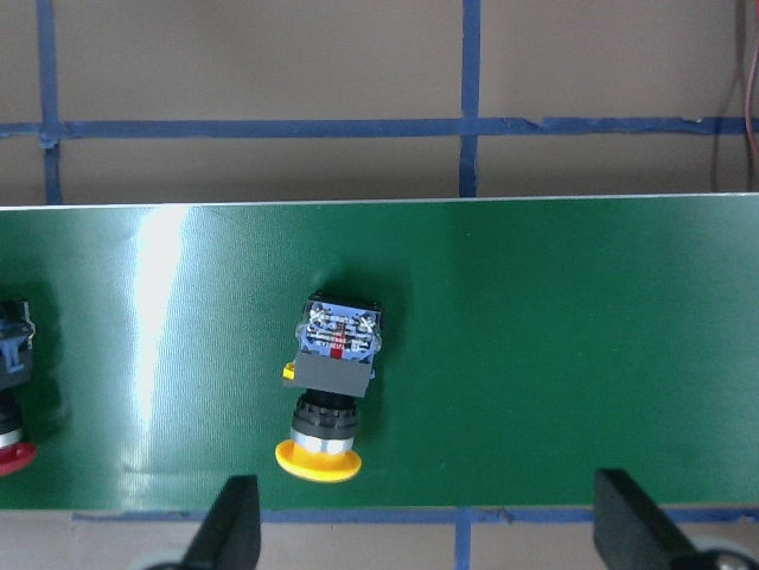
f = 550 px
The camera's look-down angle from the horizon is 83°.
